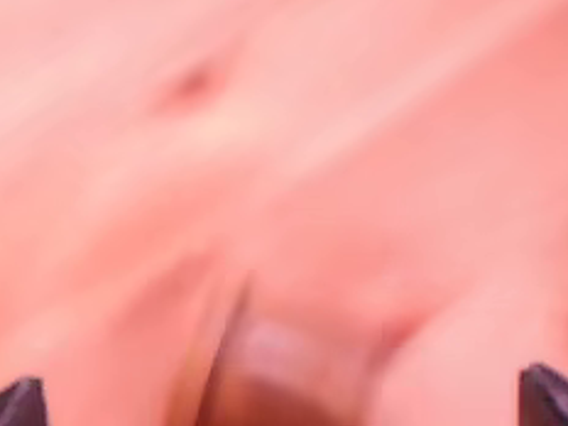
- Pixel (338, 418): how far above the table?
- About 0.016 m.
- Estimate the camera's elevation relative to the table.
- About 0.176 m.
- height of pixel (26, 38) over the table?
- About 0.000 m.
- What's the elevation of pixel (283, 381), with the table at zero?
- About 0.022 m.
